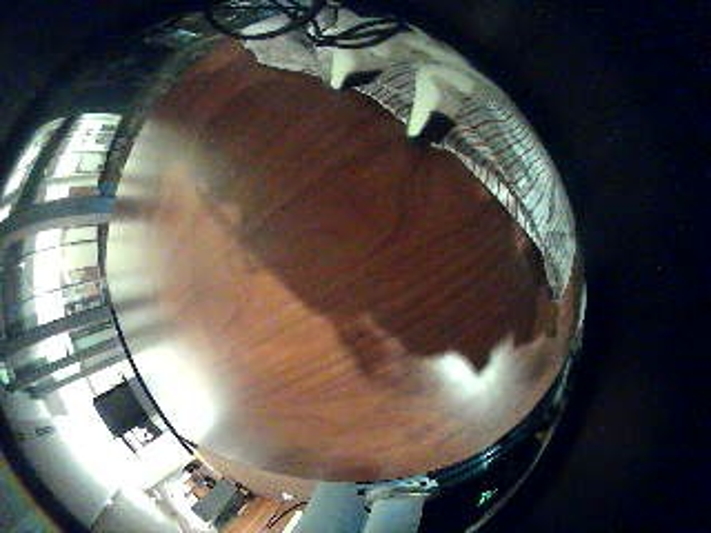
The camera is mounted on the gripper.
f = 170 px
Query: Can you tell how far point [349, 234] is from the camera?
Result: approximately 2.5 in
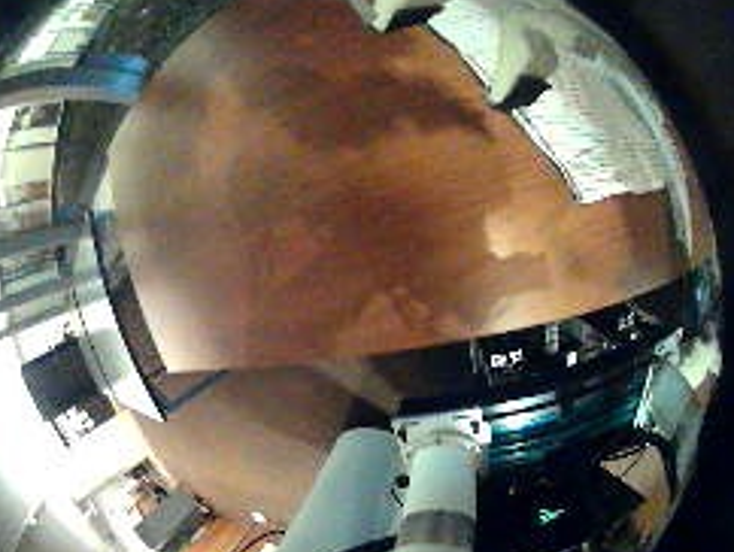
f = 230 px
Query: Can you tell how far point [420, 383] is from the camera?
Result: approximately 40.8 in
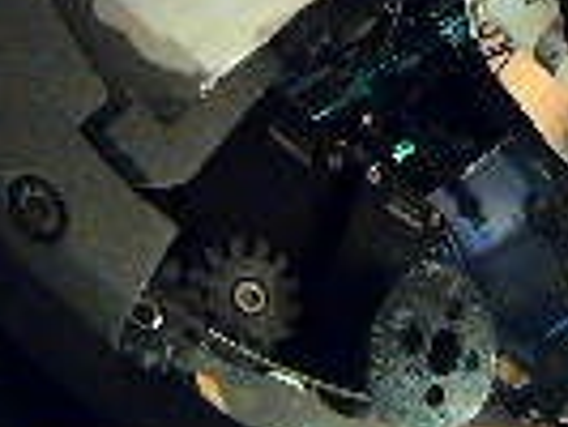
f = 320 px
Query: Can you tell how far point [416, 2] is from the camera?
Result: approximately 12.7 in
